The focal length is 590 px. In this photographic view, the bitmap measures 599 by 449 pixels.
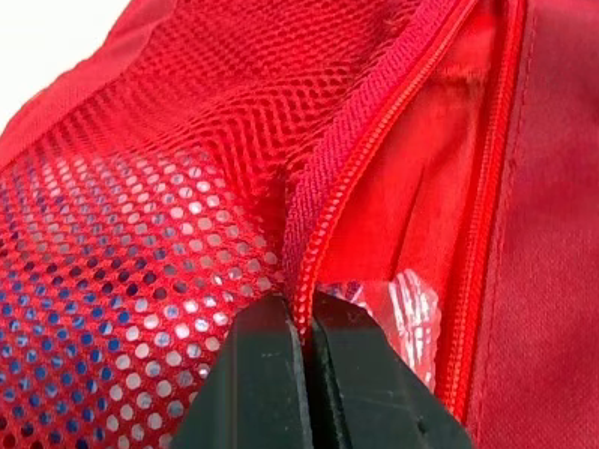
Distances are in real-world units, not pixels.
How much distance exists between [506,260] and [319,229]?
1.68 inches

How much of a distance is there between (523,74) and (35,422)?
0.432 feet

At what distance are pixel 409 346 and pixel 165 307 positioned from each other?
4.3 cm

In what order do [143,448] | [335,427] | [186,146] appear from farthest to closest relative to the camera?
[186,146], [143,448], [335,427]

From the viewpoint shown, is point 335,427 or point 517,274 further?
point 517,274

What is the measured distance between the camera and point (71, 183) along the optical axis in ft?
0.420

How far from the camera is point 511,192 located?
5.07 inches

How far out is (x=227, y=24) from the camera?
16.7cm

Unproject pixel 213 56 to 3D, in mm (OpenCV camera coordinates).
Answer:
(-23, -45, 159)

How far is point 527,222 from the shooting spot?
12.5cm

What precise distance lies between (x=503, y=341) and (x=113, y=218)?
7.8cm

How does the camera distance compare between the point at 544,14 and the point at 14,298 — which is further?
the point at 544,14

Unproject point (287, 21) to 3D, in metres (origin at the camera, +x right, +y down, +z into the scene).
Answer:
(-0.003, -0.054, 0.160)

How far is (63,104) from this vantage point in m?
0.160

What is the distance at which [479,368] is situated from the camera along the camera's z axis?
0.341 ft

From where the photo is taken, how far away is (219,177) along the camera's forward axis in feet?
0.394

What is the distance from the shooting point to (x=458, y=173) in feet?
0.427

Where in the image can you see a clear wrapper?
(409, 314)
